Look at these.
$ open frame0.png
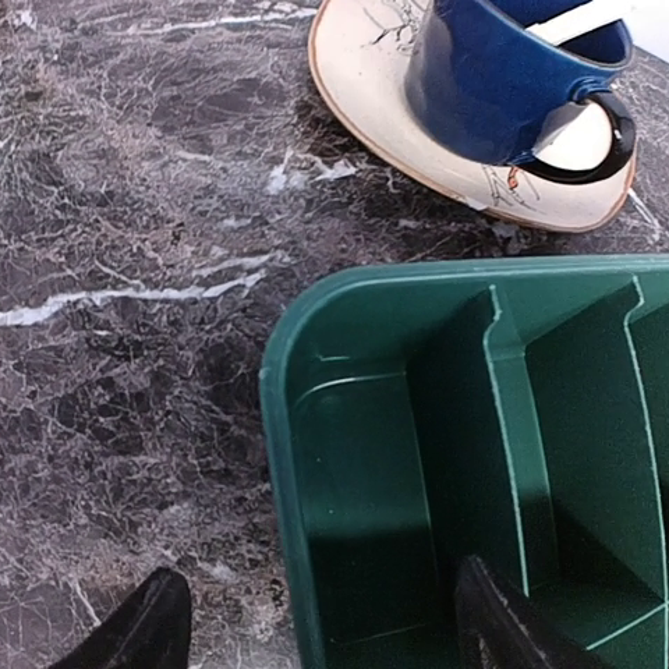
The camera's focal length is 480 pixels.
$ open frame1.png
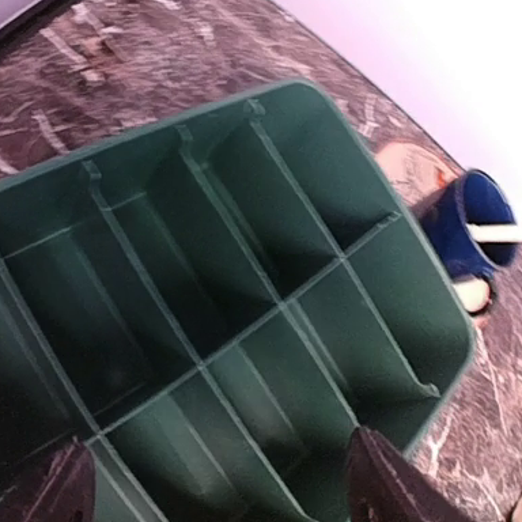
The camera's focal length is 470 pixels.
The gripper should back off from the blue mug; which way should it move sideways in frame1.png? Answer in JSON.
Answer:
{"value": "left"}
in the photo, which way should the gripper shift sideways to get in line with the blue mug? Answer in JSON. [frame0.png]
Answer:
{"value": "right"}
